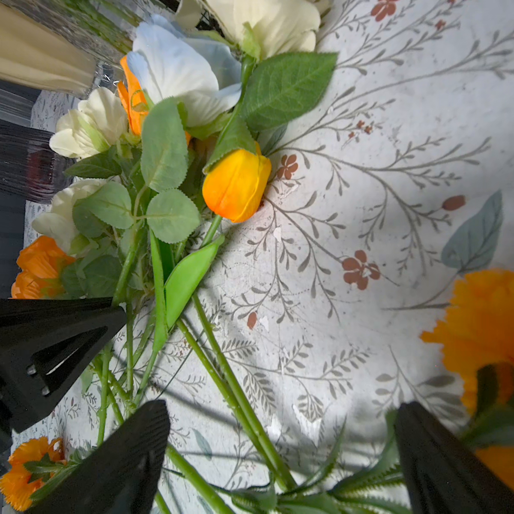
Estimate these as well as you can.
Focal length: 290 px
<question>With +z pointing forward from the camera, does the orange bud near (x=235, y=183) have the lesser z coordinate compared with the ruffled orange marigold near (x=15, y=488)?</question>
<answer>yes</answer>
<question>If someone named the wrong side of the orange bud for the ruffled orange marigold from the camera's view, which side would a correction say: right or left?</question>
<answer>left</answer>
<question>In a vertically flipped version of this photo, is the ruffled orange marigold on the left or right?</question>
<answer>left</answer>
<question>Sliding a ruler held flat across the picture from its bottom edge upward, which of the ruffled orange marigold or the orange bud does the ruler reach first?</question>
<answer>the ruffled orange marigold</answer>
